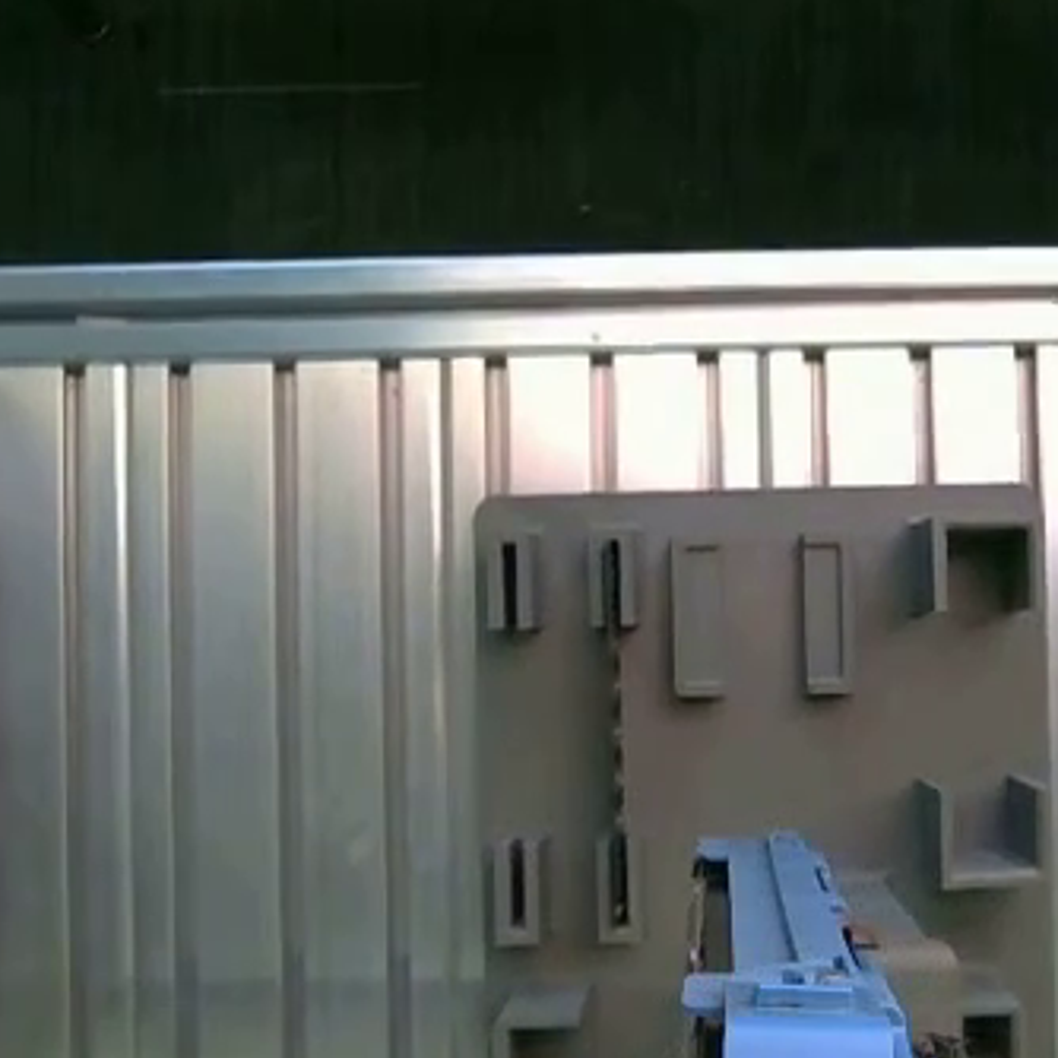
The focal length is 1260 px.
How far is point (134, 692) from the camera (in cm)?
46.2
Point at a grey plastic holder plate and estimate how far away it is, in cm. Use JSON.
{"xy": [831, 650], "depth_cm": 44.9}
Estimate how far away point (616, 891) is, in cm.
43.6
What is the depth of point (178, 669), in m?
0.462
